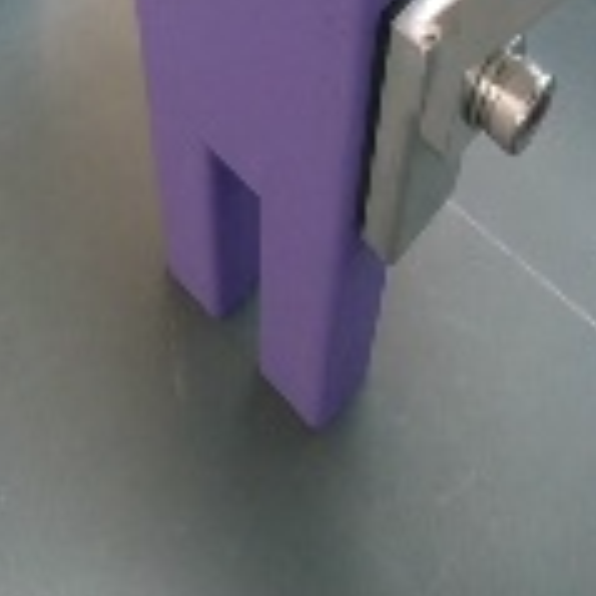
Tell me if the surface at 478,117 is farther away than the surface at 157,97. (yes/no) No
From where this photo was taken, how far away is the surface at 473,52? Answer in a sentence. The camera sees the surface at 473,52 at a depth of 10.8 cm.
What's the camera depth reading for the surface at 578,52? Answer in a sentence. The surface at 578,52 lies at roughly 23.5 cm from the camera.
Given 10 cm, is the surface at 568,318 nearer the camera than that? (yes/no) No
what is distance of the surface at 112,343 to the camera
Answer in a sentence. Measured from the camera, the surface at 112,343 is 18.8 cm away.
What's the distance from my viewpoint to the surface at 368,308? Answer in a sentence. In camera coordinates, the surface at 368,308 has a depth of 16.4 cm.
Could you work out the distance between the surface at 157,97 and the surface at 578,52? Answer in a sentence. A string stretched from the surface at 157,97 to the surface at 578,52 would measure 13.8 cm.
